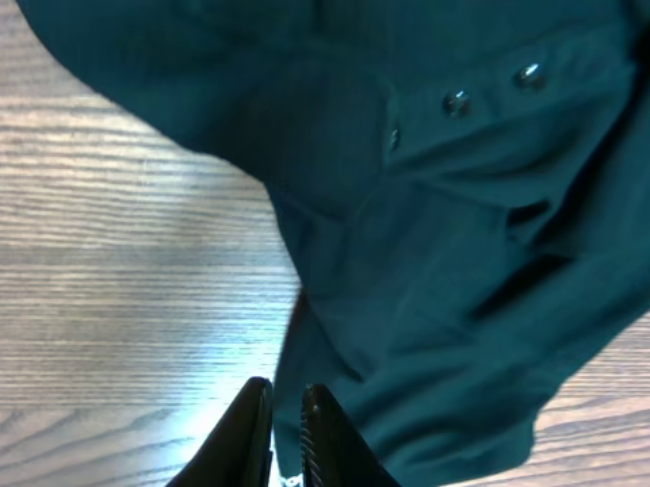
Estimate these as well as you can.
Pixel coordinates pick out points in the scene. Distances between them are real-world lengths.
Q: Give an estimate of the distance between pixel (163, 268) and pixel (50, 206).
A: It's about 6.2 cm.
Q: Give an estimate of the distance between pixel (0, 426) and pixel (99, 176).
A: It's about 15.0 cm.
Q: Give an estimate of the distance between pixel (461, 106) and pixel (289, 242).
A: It's about 10.1 cm.
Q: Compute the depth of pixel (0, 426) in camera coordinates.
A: Roughly 22.4 cm from the viewpoint.
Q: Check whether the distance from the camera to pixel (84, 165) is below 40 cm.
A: yes
